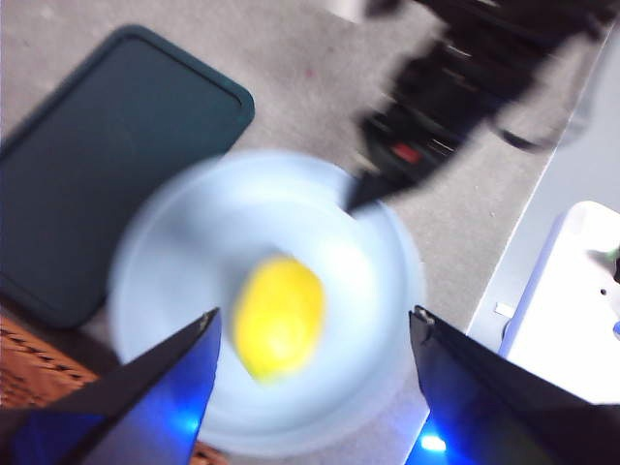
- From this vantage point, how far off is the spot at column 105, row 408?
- Approximately 2.6 inches
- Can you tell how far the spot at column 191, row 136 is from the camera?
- Approximately 16.3 inches
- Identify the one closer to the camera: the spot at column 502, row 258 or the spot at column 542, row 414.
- The spot at column 542, row 414
